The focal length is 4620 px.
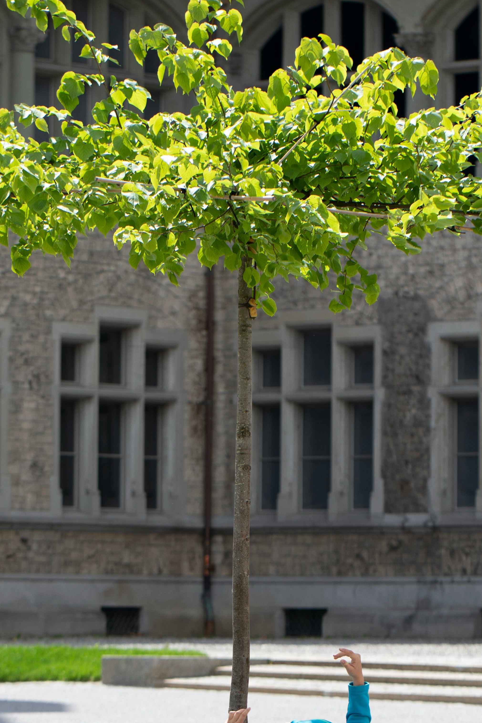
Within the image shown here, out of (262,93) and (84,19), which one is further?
(84,19)

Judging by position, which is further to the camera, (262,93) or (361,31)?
(361,31)

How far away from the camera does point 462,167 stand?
1654cm

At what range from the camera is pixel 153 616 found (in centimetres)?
5706

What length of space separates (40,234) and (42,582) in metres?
38.8

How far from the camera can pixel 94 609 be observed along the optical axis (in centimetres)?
5626

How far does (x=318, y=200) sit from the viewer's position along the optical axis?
15.7 meters

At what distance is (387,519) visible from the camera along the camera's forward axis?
2215 inches

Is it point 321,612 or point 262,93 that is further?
point 321,612

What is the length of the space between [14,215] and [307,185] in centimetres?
105

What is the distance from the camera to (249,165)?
16.2m

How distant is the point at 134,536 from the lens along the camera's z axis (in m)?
57.1

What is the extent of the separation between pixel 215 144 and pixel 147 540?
41.5 metres

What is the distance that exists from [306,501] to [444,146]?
4214 centimetres

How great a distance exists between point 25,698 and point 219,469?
21394mm

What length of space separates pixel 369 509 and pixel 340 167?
41.0 meters

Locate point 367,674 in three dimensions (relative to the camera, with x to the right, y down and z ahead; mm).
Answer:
(1127, 2781, 41043)

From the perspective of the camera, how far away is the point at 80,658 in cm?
4287

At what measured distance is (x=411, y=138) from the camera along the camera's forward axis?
16.4 m

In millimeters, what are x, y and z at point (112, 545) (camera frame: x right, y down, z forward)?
(-1573, 2255, 56767)

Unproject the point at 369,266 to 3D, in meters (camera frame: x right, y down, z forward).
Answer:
(1.59, -1.17, 56.91)
